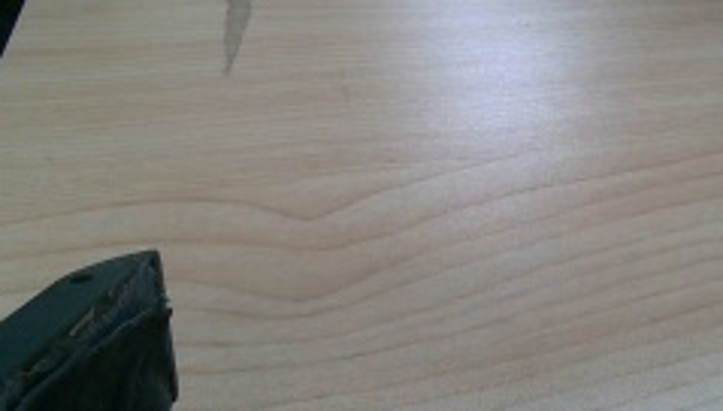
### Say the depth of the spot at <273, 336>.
That's 13.6 centimetres.

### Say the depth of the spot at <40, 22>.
That's 23.0 centimetres.

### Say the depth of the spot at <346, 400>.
That's 12.4 centimetres.

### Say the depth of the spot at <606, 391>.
That's 12.2 centimetres.

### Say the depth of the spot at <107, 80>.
That's 20.5 centimetres.

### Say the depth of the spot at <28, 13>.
That's 23.5 centimetres.

